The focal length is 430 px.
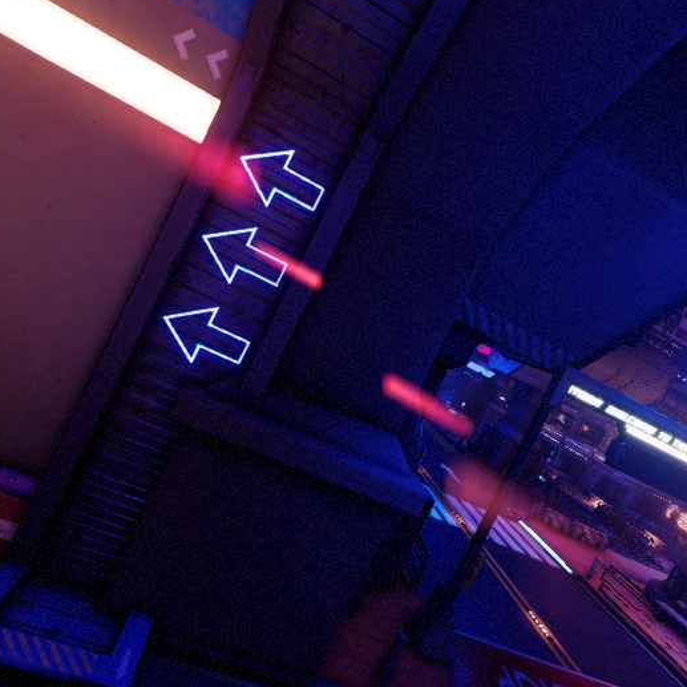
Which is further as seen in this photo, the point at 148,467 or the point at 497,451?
the point at 497,451

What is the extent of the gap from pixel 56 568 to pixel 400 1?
10019mm

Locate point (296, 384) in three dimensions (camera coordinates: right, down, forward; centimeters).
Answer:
(-81, 70, 748)

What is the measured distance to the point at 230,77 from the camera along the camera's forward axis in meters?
6.23

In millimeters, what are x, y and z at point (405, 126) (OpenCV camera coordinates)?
(1008, -3495, 6676)

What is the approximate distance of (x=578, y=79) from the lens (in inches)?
228

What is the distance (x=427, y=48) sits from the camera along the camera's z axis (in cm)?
553

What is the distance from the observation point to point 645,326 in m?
9.90

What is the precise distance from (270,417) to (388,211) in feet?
13.2

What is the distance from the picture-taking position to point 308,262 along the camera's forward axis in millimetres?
6907

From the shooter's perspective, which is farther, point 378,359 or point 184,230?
point 378,359

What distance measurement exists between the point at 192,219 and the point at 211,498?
4.49 meters

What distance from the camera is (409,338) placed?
7.66 meters

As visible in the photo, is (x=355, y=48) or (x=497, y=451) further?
(x=497, y=451)

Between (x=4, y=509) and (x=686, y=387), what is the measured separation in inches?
1685

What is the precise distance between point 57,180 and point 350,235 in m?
4.80

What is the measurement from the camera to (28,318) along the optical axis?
278 inches

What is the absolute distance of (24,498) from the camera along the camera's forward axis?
700 centimetres

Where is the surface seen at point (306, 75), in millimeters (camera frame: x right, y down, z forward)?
(-572, -4164, 6406)

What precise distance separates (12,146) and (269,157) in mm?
3979

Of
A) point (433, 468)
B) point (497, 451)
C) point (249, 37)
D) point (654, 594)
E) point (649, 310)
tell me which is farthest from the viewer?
point (497, 451)

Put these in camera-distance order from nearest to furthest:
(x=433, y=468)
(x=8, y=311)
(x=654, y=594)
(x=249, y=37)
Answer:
1. (x=249, y=37)
2. (x=8, y=311)
3. (x=654, y=594)
4. (x=433, y=468)

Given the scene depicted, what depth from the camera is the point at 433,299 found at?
7625mm
